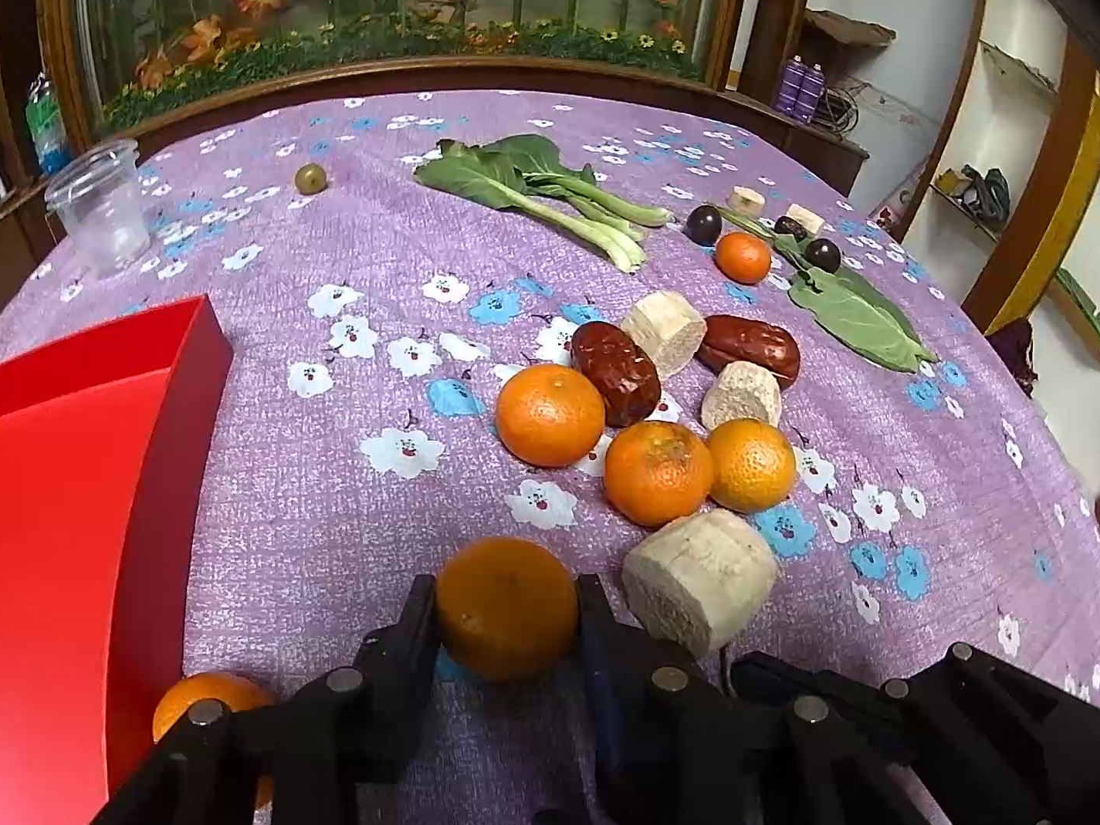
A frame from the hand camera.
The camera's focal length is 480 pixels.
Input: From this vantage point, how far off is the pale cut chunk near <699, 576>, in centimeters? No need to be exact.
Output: That's 11 centimeters.
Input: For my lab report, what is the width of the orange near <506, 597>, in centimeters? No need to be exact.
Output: That'd be about 3 centimeters.
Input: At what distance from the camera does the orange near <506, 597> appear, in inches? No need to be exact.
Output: The depth is 4 inches.
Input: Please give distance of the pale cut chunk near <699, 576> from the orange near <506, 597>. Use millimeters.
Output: Roughly 47 millimeters in a straight line.
